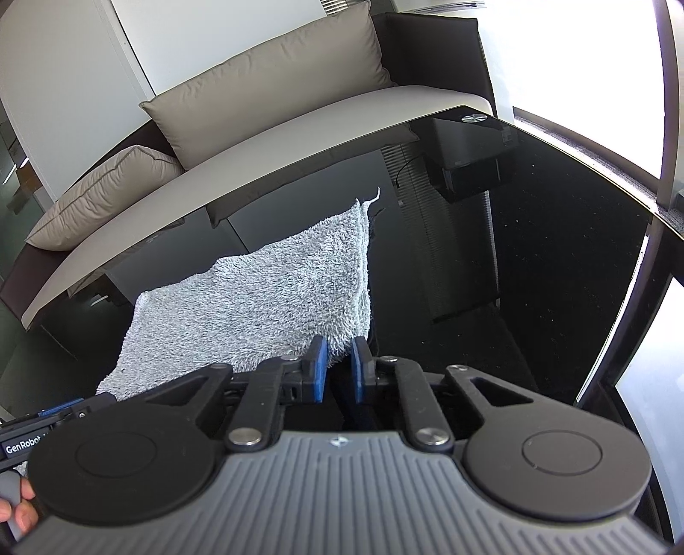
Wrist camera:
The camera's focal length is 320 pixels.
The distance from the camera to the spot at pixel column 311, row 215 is thirty-two centimetres.
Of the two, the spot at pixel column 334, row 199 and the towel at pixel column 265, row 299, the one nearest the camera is the towel at pixel column 265, row 299.
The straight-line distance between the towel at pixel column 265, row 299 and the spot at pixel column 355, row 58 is one hundred six centimetres.
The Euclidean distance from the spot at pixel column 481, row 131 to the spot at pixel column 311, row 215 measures twenty-four centimetres.
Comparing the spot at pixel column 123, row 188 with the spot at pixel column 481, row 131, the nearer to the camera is the spot at pixel column 481, row 131.
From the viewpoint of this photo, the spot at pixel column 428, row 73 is eighty-six centimetres away.
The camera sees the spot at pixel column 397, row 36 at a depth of ninety-two centimetres.
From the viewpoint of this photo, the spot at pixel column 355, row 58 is ninety-four centimetres away.
